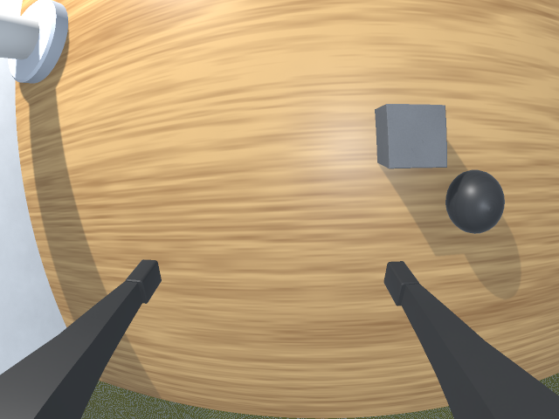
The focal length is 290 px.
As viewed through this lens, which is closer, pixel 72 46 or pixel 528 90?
pixel 528 90

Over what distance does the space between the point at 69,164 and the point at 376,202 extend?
268mm

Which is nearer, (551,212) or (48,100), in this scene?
(551,212)

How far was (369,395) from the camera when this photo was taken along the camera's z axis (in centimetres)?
23.9

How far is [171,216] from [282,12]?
0.172m

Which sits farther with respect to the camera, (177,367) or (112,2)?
(177,367)

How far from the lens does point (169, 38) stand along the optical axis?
7.15 inches

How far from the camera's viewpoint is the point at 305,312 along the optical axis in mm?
222

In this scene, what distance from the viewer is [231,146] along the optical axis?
0.197 m

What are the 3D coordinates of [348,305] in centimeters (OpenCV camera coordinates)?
(5.4, 7.6, 21.5)

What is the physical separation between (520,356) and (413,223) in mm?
220

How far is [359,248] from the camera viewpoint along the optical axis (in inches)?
7.96

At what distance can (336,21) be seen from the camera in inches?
6.48

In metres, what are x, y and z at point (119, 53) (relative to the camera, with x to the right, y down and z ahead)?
(-0.131, -0.128, 0.189)

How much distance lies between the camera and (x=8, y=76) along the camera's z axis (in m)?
0.250

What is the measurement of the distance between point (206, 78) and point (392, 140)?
0.433 ft

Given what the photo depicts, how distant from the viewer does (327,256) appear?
20.7cm
